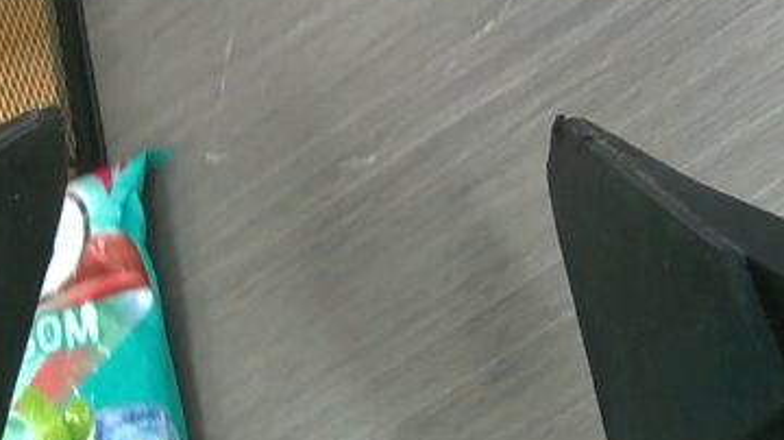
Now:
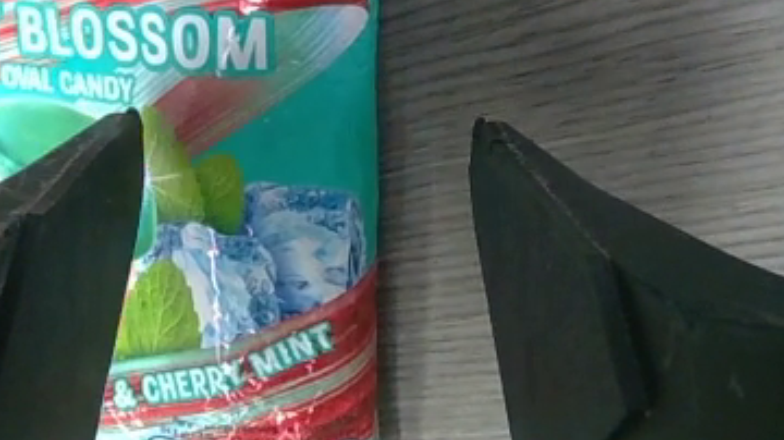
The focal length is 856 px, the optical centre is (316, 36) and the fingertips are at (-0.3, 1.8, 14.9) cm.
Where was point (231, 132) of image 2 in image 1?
[81, 385]
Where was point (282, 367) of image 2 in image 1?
out of view
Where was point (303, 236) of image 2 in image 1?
[137, 439]
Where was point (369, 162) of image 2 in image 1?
[171, 385]
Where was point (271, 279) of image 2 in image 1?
out of view
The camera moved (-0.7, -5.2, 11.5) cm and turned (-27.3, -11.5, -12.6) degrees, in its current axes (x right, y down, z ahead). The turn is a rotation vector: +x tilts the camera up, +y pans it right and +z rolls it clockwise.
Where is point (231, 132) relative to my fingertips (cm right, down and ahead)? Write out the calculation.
Same point in image 1: (81, 385)
Lens distortion: small
Corrected for the turn = (81, 385) rotated by (27.3, 11.5, 12.6) degrees = (248, -79)
Parallax in y = -79 - 132 = -211 px
Pixels from centre = -79 - 36 = -115 px
Depth = (focal length * move down - pixels from centre * move ahead) / parallax = (856 * (-5.2) - (-115) * 11.5) / (-211) = (-4451.2 - (-1322.5)) / (-211) = -3128.7 / (-211) = 14.8 cm
Right of the camera = (x - centre x) * depth / focal length = (231 - 316) * 14.8 / 856 = -1.5 cm
Down from the camera = (y - centre y) * depth / focal length = (132 - 36) * 14.8 / 856 = 1.7 cm
Offset = (right, down, depth) - fingertips = (-1.5, 1.7, 14.8) - (-0.3, 1.8, 14.9) = (-1.2, -0.1, -0.1) cm
Is that point where the fingertips would close? yes
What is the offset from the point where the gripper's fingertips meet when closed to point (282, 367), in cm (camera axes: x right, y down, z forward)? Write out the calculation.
Same point in image 1: out of view, so can't triangulate
Depth ~ 15.3 cm
Right of the camera = (x - centre x) * depth / focal length = (282 - 316) * 15.3 / 856 = -0.6 cm
Down from the camera = (y - centre y) * depth / focal length = (367 - 36) * 15.3 / 856 = 5.9 cm
Offset = (right, down, depth) - fingertips = (-0.6, 5.9, 15.3) - (-0.3, 1.8, 14.9) = (-0.3, 4.1, 0.4) cm
Is that point where the fingertips would close? no
